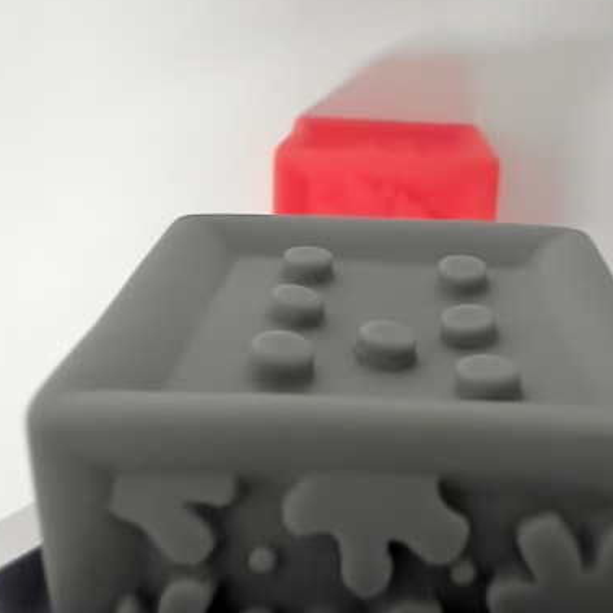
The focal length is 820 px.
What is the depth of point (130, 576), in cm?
7.5
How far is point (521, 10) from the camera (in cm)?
23.1
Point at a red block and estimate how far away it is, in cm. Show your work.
Position in the image: (339, 166)
Opposite edges: (275, 164), (497, 171)
Size in the image = sqrt((497 - 275)**2 + (171 - 164)**2) = 222 px
Physical size ~ 5.2 cm
Depth = focal length * physical size / size in the image = 820 * 5.2 / 222 = 19.2 cm
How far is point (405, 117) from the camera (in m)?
0.240
